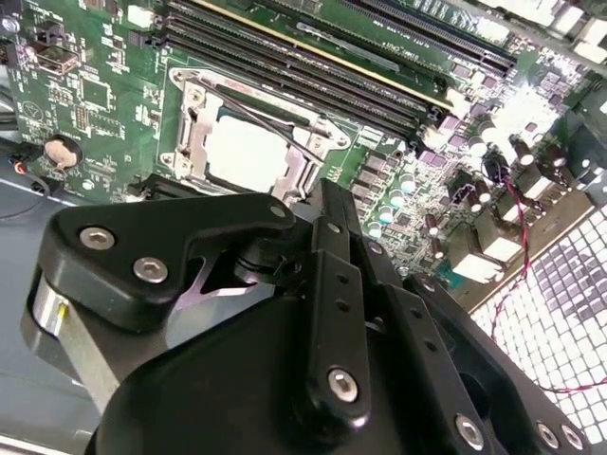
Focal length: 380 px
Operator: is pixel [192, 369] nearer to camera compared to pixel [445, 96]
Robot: Yes
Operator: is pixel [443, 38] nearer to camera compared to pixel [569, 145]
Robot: Yes
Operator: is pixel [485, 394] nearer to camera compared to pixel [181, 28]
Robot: Yes
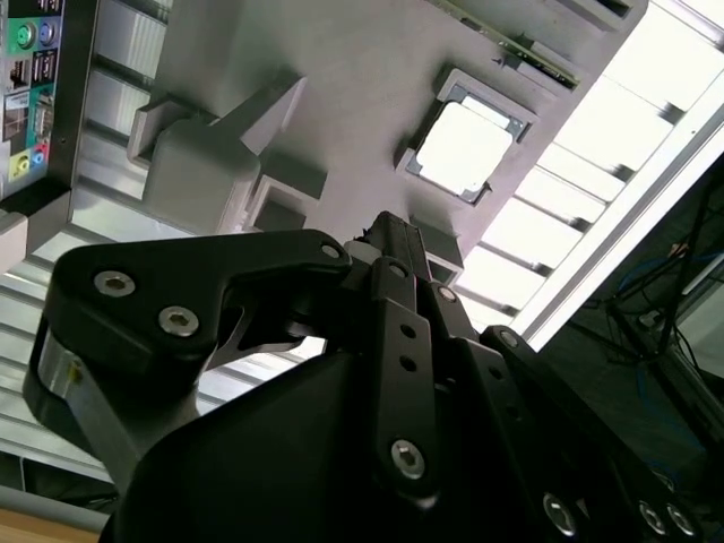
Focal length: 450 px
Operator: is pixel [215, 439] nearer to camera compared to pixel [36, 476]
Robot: Yes
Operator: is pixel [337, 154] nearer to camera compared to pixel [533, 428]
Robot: No
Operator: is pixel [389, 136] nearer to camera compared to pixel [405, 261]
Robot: No
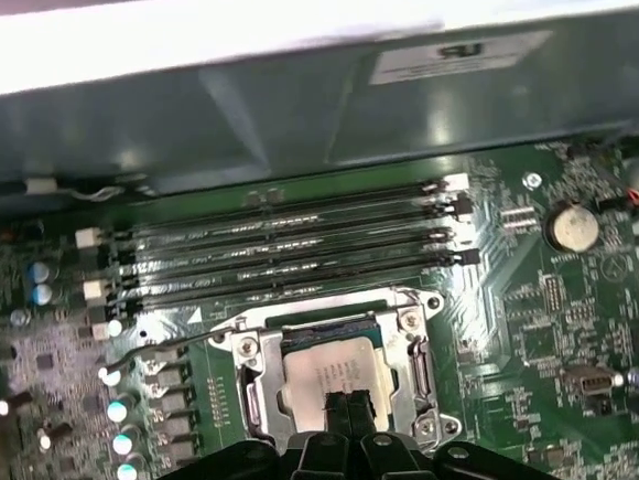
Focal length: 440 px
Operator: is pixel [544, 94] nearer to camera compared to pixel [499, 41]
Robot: No
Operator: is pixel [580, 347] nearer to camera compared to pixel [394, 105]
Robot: No
